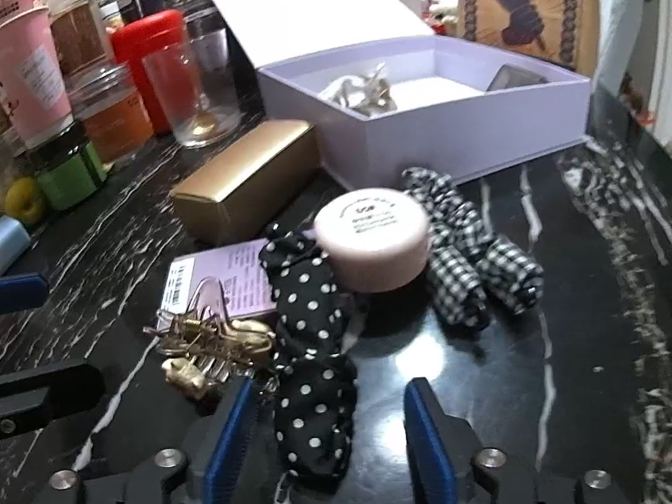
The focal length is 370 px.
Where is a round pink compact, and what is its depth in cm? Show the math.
Location: (373, 235)
Endpoints: (330, 260), (426, 216)
Size in the image = sqrt((426 - 330)^2 + (260 - 216)^2) = 106 px
Physical size ≈ 4.3 cm
Distance = focal length * physical size / size in the image = 370 * 4.3 / 106 = 15.0 cm
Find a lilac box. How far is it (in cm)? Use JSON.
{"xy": [312, 21], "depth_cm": 35.1}
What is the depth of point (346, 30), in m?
0.35
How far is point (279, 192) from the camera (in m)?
0.23
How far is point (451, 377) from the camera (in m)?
0.14
